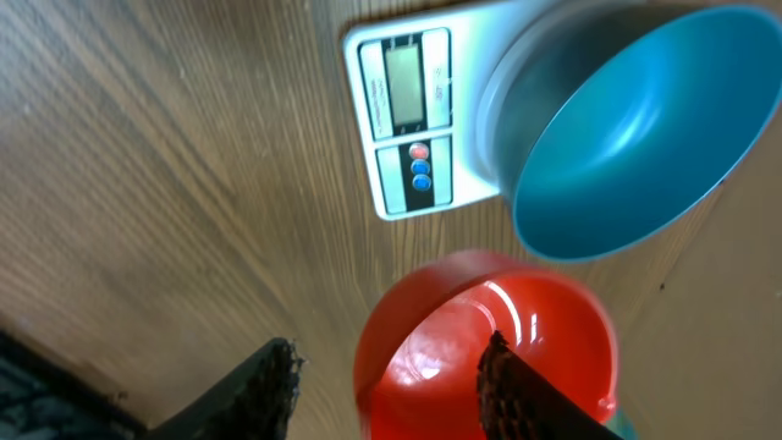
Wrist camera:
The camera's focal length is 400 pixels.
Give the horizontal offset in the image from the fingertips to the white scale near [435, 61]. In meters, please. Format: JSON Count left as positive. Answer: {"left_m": -0.026}
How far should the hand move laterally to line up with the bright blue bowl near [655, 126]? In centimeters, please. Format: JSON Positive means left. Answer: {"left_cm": -19.2}
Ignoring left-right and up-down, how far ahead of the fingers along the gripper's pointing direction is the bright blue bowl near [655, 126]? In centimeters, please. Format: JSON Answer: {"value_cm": 21.9}
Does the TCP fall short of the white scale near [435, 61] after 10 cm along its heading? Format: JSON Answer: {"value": true}
